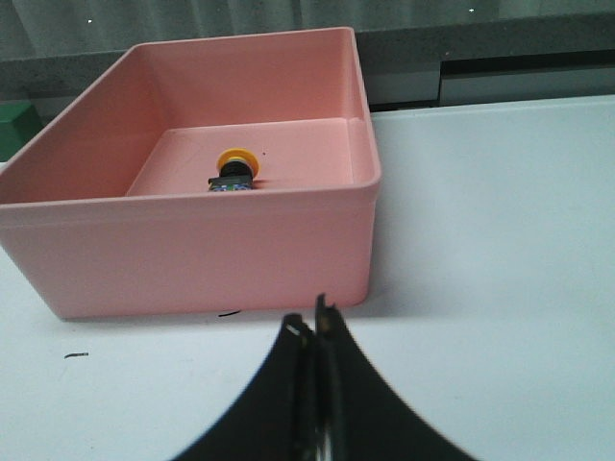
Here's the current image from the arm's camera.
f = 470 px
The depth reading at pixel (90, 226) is 27.6 centimetres.
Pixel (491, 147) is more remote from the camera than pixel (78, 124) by 8.7 centimetres.
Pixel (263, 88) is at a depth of 53.8 centimetres.
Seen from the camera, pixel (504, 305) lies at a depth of 31.1 centimetres.
